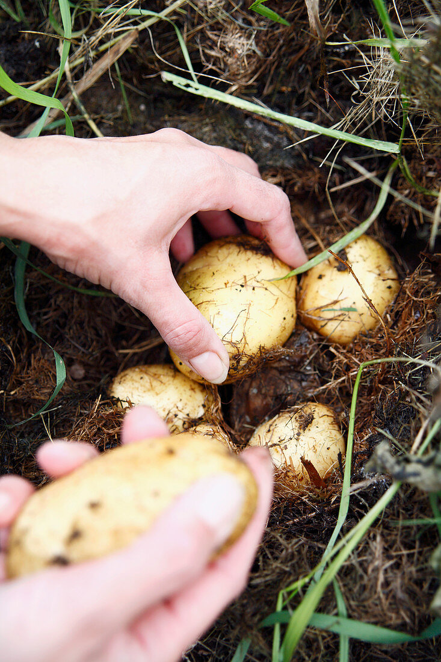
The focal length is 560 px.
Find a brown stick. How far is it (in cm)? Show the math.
Location: (366, 300)
Endpoints: (329, 248), (390, 350)
Size in pixels = sqrt((390 - 329)^2 + (350 - 248)^2) = 119 px
Actual size: about 6.0 cm
Depth = focal length * actual size / size in pixels = 560 * 6.0 / 119 = 28.2 cm
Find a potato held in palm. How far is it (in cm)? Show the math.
Location: (119, 500)
Endpoints: (8, 545), (236, 456)
Size in pixels = sqrt((236 - 8)^2 + (545 - 456)^2) = 245 px
Actual size: about 8.2 cm
Depth = focal length * actual size / size in pixels = 560 * 8.2 / 245 = 18.7 cm
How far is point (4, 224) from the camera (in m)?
0.24
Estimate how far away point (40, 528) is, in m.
0.18
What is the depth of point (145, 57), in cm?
32.2
